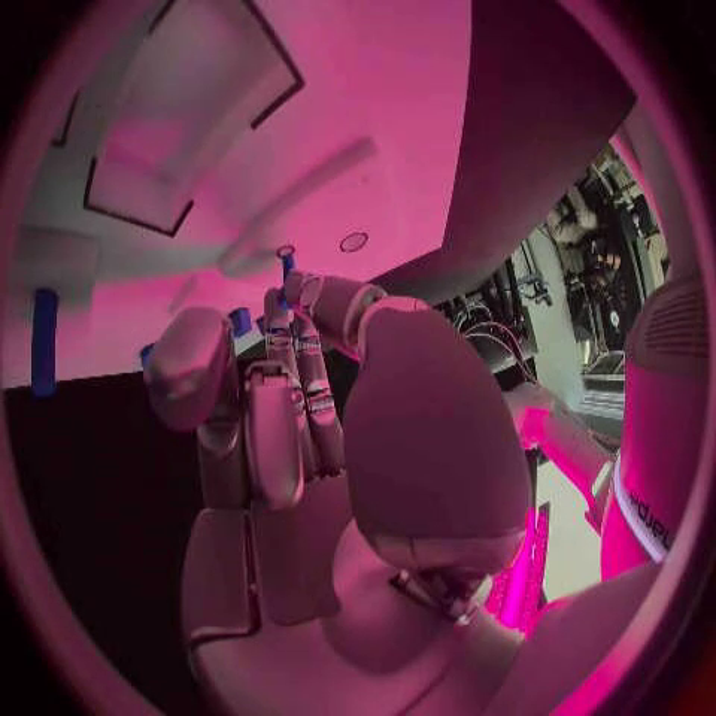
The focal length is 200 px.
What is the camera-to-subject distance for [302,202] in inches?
3.62

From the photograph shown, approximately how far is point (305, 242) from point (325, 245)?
17 mm

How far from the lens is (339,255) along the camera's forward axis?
155mm

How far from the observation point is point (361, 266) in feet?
0.619

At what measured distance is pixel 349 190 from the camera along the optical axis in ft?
0.318

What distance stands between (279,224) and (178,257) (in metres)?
0.063

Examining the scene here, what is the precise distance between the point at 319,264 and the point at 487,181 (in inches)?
5.98

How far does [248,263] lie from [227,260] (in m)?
0.014

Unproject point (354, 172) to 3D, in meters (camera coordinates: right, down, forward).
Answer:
(0.001, -0.075, 0.087)

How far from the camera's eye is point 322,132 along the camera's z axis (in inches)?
2.47

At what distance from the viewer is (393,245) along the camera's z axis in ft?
0.569

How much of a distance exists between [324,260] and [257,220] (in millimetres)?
68

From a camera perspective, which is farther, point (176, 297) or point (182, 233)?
point (176, 297)

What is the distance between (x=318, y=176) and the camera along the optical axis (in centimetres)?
8.2

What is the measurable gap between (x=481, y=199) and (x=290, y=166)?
0.169 meters

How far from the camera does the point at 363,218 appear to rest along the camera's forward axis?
0.124 metres

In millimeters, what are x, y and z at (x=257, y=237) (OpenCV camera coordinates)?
(-55, -56, 102)

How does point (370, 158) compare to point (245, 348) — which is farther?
point (245, 348)

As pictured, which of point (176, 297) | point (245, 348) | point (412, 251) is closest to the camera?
point (176, 297)

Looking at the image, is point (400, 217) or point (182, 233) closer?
point (182, 233)

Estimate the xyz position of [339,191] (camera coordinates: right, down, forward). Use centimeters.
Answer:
(-0.7, -7.2, 9.5)

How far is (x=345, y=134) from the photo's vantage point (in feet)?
0.219

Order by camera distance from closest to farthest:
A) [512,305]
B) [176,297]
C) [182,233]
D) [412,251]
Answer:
[182,233]
[176,297]
[412,251]
[512,305]
